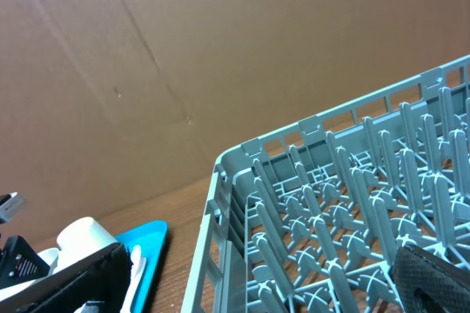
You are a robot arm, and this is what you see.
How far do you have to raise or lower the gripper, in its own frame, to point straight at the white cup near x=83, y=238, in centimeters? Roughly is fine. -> down by 23
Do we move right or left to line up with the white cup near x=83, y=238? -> left
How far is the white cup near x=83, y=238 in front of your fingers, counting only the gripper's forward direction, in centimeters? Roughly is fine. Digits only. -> 27
